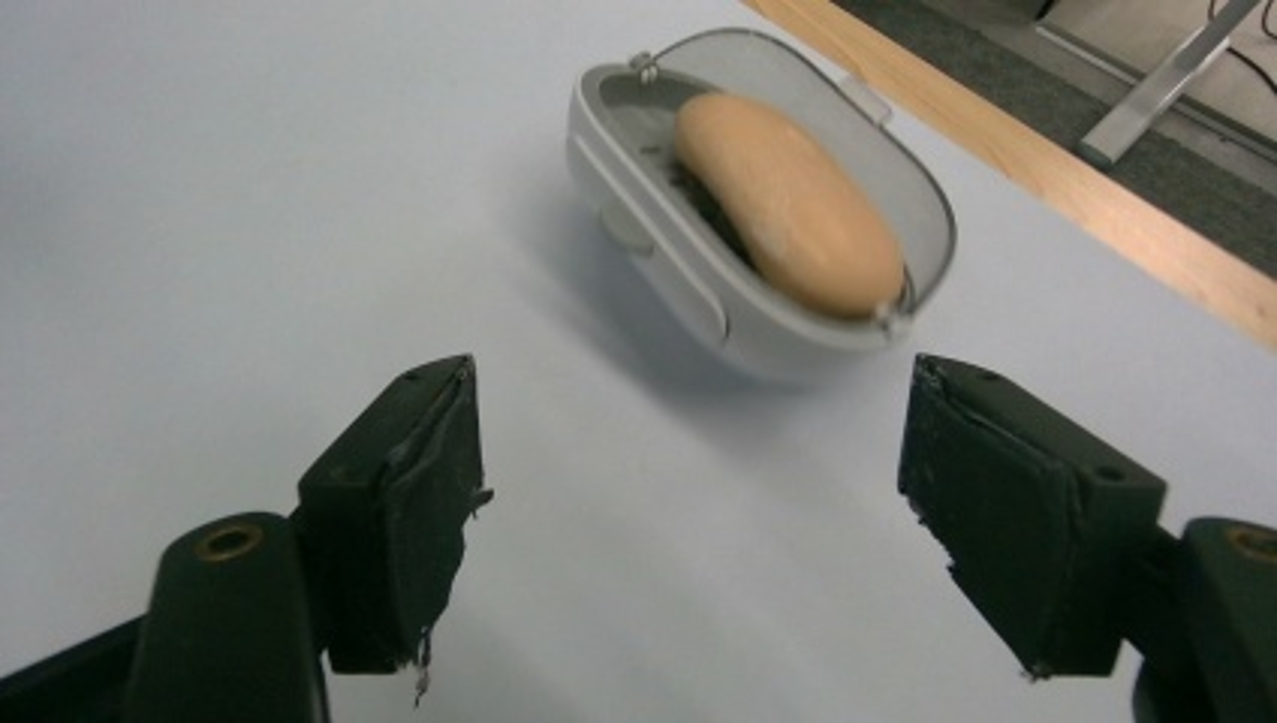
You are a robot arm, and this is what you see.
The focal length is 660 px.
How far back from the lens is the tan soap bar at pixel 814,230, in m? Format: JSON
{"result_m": 0.179}

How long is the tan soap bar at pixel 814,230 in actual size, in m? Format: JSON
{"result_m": 0.084}

